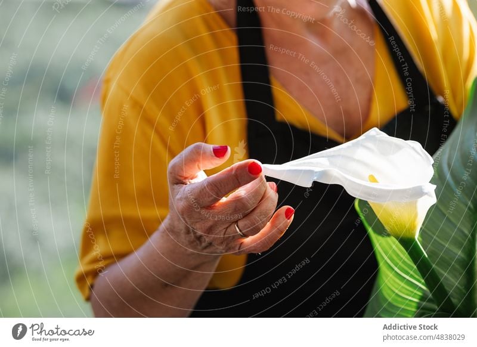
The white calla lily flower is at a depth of 876 millimeters.
